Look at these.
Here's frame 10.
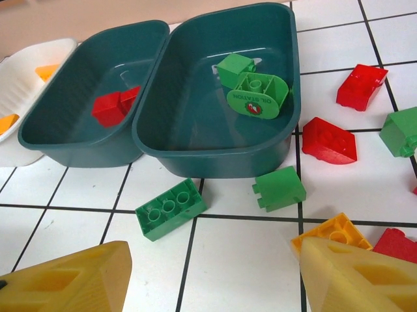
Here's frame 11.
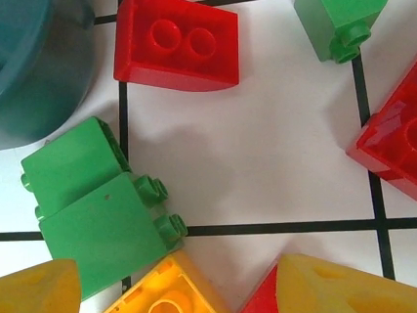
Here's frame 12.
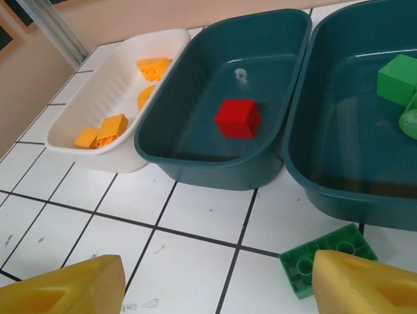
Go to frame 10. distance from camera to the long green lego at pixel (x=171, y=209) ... 26 cm.
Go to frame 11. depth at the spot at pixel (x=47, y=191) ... 15 cm.
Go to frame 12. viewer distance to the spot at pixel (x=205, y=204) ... 32 cm.
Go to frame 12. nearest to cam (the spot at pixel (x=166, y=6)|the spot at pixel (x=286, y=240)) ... The spot at pixel (x=286, y=240).
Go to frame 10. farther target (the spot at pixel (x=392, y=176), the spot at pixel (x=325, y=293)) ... The spot at pixel (x=392, y=176).
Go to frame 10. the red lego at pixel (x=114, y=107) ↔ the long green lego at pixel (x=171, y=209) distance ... 17 cm.
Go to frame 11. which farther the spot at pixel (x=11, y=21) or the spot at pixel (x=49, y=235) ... The spot at pixel (x=11, y=21).
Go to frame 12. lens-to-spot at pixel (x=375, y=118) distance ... 30 cm.
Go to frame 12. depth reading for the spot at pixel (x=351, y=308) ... 7 cm.
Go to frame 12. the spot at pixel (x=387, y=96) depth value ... 31 cm.
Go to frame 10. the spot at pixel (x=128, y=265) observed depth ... 9 cm.
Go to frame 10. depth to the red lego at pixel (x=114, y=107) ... 34 cm.
